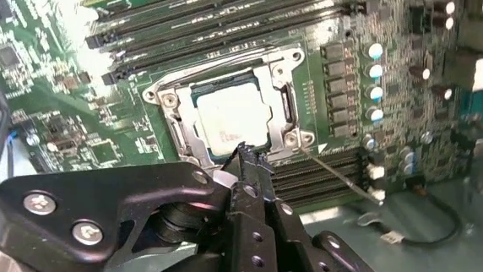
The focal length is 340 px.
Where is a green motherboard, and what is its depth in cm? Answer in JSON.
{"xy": [117, 76], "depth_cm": 20.3}
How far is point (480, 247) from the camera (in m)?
0.20
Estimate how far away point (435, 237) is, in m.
0.21
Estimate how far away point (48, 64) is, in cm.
20.1
